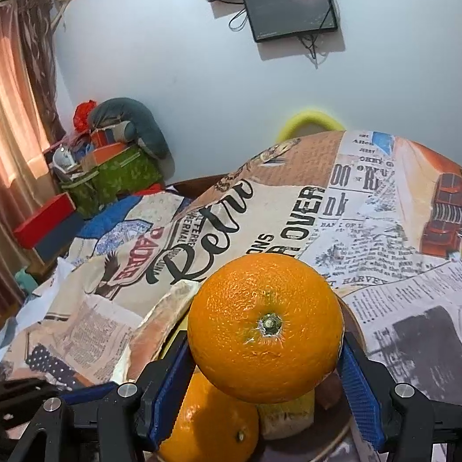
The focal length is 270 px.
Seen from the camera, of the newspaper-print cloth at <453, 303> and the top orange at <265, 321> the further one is the newspaper-print cloth.
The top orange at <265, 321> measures 5.8 cm across.
